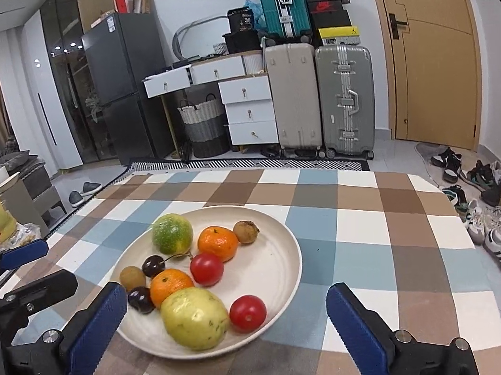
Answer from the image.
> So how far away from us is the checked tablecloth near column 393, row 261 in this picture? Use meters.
0.206 m.
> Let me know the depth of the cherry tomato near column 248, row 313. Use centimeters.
17.2 cm.
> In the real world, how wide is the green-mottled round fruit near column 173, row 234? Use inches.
1.9 in.
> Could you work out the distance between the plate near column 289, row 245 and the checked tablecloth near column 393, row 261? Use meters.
0.117 m.
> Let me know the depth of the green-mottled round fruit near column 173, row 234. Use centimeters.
26.1 cm.
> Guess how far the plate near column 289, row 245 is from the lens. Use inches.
9.5 in.
